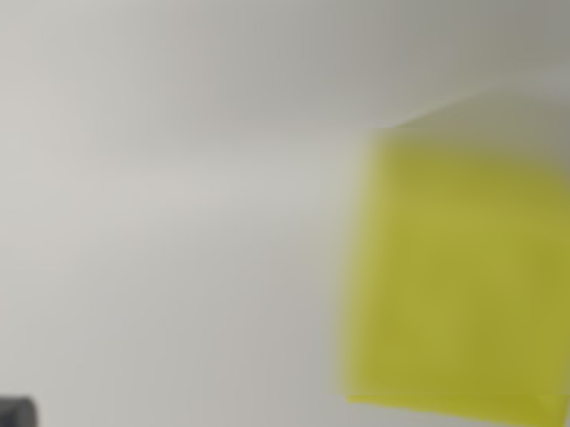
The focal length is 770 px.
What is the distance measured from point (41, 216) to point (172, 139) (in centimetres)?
4.7

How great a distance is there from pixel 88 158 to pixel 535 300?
0.435 ft

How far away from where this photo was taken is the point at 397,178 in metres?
0.18

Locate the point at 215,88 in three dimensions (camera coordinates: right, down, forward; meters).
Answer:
(-0.020, -0.035, 0.221)

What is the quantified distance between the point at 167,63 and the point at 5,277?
0.08m

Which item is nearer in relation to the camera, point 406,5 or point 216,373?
point 406,5

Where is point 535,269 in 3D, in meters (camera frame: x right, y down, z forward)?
(0.057, 0.013, 0.172)

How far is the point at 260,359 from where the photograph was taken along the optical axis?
0.24m

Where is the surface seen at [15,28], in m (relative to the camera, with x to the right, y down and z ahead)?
(-0.074, -0.051, 0.221)

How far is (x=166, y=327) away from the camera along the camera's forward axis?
0.24 m

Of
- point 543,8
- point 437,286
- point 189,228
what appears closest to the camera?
point 437,286

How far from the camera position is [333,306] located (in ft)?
0.78

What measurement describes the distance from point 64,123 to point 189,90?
0.123ft

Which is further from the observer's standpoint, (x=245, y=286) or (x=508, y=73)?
(x=245, y=286)

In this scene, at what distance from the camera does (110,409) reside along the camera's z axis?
0.25m

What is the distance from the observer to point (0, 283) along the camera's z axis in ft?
0.80

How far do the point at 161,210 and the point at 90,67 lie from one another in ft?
0.15

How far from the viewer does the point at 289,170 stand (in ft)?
0.74

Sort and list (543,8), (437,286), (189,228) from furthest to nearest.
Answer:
(189,228) > (543,8) > (437,286)

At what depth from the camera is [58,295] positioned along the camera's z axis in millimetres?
244

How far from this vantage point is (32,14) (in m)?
0.22

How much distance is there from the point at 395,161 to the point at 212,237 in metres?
0.07
